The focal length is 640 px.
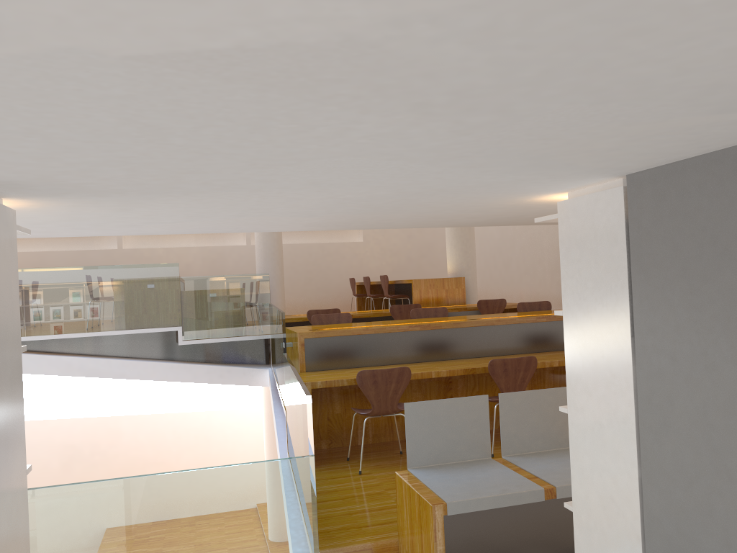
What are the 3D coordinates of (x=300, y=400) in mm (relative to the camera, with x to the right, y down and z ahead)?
(-360, 656, 3375)

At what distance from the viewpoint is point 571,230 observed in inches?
81.8

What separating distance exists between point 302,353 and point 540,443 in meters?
2.17

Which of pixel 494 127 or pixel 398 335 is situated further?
pixel 398 335

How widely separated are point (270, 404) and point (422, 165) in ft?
28.7

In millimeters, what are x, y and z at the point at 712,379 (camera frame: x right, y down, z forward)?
(823, 247, 1528)

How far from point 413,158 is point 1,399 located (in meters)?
1.12

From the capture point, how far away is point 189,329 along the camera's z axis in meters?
7.73

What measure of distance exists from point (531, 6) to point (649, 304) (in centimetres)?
129

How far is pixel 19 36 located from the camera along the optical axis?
25.7 inches

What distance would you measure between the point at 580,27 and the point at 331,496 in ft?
11.7

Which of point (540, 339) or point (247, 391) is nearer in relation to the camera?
point (540, 339)

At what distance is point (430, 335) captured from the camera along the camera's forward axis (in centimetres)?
528

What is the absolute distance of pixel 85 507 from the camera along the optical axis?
271 centimetres

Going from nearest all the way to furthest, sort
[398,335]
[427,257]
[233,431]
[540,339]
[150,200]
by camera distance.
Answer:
[150,200] < [398,335] < [540,339] < [233,431] < [427,257]

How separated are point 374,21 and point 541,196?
164 centimetres

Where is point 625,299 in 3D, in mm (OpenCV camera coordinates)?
(737, 67, 1827)

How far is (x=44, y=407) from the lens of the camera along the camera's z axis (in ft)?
35.5

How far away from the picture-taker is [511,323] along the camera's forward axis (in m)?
5.47

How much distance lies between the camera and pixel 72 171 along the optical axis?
1.36m

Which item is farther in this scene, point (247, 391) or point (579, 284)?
point (247, 391)

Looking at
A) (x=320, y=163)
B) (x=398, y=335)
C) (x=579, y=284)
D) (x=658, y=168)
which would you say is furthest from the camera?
(x=398, y=335)

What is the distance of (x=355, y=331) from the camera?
511cm
